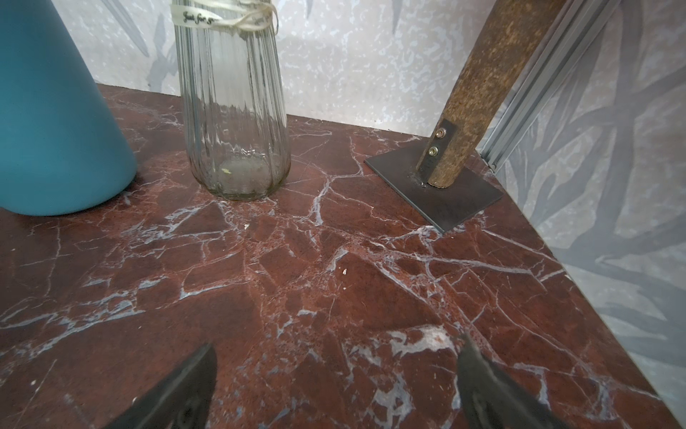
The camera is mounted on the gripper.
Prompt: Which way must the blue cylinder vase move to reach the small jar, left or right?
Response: right

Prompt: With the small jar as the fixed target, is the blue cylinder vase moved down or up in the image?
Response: up

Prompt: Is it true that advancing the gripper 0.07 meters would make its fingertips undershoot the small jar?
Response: yes

